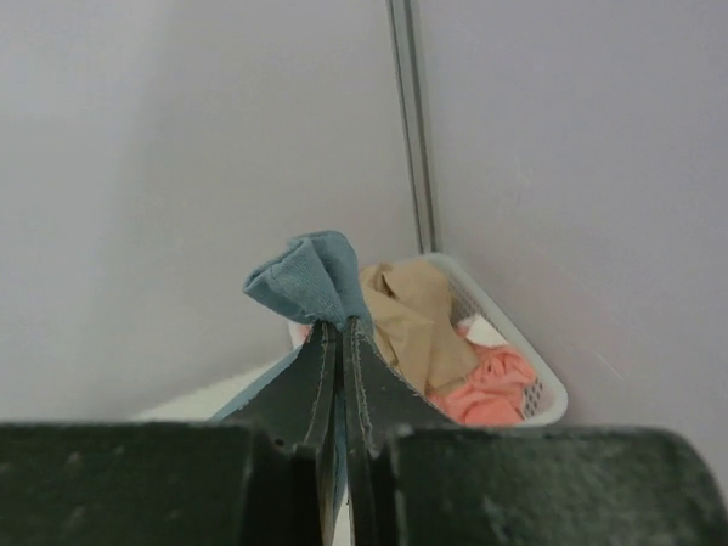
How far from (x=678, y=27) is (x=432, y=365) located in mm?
399

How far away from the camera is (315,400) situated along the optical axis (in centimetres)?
8.7

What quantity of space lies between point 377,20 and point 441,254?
0.327 m

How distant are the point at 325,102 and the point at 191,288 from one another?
1.024 ft

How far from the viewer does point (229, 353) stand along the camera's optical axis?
2.636ft

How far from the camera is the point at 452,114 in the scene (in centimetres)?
63.3

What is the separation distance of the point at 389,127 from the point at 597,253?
35.0 cm

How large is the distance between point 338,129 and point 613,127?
0.373 metres

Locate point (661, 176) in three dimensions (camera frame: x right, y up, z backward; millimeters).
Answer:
(210, 68, -375)

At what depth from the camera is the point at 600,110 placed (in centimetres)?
40.7

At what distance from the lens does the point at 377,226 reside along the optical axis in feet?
2.575

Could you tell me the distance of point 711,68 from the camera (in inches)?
12.33

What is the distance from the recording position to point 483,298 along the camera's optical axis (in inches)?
27.47

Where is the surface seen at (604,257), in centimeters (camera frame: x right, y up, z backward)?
(20.9, 1.4, -46.2)

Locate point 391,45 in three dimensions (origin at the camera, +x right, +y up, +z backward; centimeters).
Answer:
(3.5, 28.8, -66.3)

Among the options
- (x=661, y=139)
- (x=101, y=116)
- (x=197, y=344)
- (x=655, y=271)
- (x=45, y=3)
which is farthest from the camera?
(x=197, y=344)

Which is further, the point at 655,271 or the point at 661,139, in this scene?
the point at 655,271

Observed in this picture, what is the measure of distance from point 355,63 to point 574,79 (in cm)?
31.5

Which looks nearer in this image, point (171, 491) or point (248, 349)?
point (171, 491)

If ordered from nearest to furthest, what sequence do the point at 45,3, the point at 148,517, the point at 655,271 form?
1. the point at 148,517
2. the point at 655,271
3. the point at 45,3

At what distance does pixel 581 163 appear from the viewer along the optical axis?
1.475ft

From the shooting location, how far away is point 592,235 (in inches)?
18.45

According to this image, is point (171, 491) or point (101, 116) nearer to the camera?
point (171, 491)
